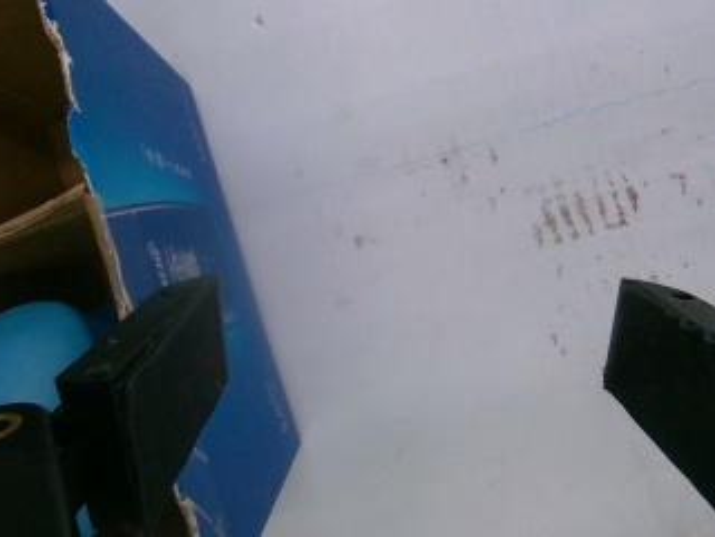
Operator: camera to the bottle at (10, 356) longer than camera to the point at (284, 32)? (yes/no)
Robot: No.
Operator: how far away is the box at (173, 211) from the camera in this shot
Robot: About 0.220 metres.
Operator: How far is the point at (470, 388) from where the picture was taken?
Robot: About 0.321 metres.
